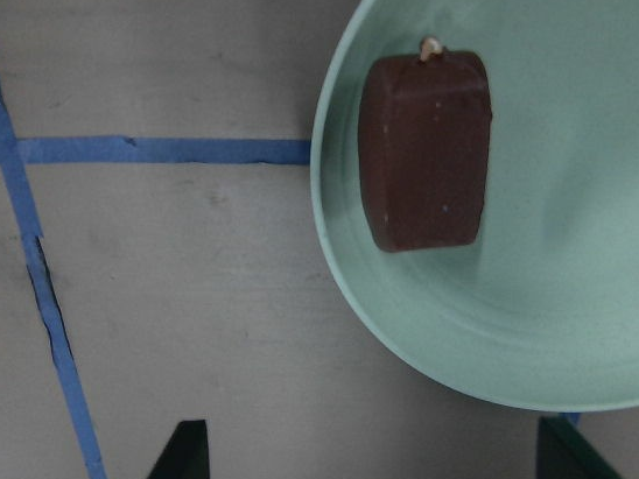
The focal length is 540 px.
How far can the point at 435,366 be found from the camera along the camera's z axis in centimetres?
21.4

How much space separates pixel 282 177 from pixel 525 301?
0.365 feet

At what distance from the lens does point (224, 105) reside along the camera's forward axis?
0.197 meters

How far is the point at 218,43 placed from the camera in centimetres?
18.7

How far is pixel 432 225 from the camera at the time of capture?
0.165m

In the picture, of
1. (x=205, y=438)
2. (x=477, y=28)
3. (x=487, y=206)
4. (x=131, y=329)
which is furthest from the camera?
(x=131, y=329)

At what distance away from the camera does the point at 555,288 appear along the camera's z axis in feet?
0.713

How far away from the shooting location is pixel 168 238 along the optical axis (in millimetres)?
224

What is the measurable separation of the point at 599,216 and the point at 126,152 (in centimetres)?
18.2

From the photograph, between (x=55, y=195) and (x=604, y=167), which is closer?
(x=604, y=167)

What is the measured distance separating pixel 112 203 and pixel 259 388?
109 mm

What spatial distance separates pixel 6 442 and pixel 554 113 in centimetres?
30.8

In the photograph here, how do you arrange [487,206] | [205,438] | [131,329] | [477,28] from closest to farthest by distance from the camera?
[205,438] → [477,28] → [487,206] → [131,329]

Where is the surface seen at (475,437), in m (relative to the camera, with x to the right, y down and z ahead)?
(0.076, 0.096, 0.262)

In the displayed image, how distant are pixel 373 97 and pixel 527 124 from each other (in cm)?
6.6

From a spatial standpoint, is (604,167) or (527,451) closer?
(604,167)

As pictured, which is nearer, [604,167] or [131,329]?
[604,167]

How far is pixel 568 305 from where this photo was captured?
22.0 centimetres

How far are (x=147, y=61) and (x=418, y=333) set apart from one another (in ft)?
0.474

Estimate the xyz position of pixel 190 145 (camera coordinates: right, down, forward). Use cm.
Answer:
(-4.9, -3.6, 20.4)

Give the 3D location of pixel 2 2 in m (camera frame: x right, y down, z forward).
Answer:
(-0.109, -0.082, 0.186)

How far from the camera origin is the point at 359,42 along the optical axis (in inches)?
6.43

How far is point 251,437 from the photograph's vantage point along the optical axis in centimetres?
27.3
